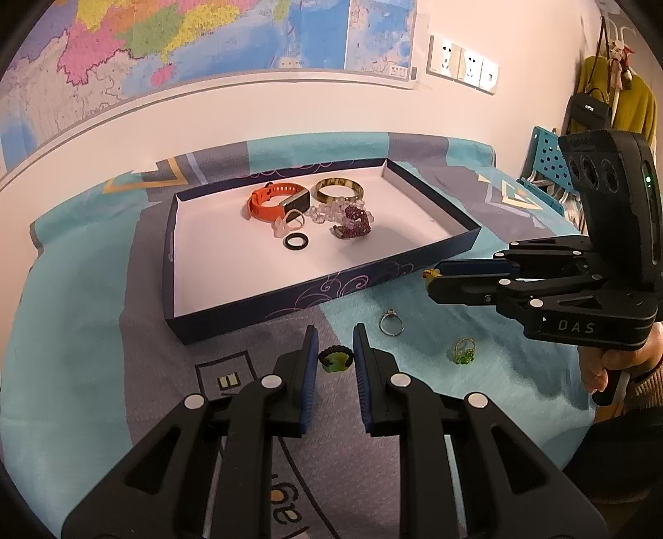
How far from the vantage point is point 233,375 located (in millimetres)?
147

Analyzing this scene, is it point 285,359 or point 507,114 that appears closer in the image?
point 285,359

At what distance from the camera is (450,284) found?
5.66 inches

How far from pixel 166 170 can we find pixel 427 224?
14.35 inches

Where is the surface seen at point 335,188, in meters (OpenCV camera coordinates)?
(0.003, -0.103, 0.324)

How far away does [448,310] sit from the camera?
19.9 cm

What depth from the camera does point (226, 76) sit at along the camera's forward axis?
25.9cm

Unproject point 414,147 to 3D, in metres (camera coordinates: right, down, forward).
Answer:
(0.162, -0.240, 0.453)

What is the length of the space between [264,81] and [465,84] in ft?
1.417

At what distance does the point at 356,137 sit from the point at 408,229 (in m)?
0.225

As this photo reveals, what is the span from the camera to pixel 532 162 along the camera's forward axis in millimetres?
668

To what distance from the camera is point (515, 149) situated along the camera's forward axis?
2.035 ft

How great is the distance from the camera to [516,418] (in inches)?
4.97

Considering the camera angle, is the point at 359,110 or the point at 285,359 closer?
the point at 285,359

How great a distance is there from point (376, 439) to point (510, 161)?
895 mm

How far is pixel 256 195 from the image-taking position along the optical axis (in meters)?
0.271

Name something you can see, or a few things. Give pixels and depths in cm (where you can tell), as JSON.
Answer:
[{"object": "black-and-green ring", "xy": [335, 358]}, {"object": "cloth", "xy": [83, 331]}, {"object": "tray", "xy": [431, 245], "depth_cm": 20.8}]

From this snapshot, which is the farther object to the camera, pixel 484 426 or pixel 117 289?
pixel 117 289
